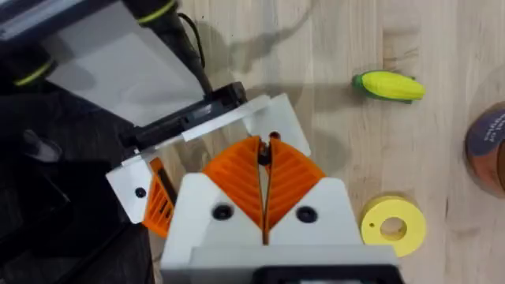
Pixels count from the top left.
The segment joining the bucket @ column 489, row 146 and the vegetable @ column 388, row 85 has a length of 0.13 meters.
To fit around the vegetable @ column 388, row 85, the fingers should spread 0.04 meters.
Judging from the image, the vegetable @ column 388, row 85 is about 0.09 meters long.
